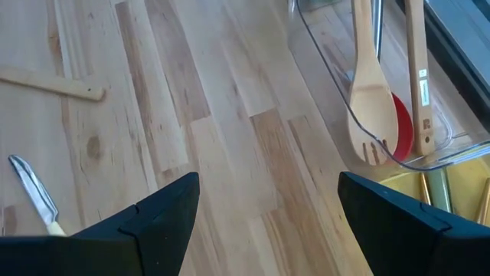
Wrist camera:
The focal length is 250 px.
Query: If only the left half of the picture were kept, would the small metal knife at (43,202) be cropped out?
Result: no
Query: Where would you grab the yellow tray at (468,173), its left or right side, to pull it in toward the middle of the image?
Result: left
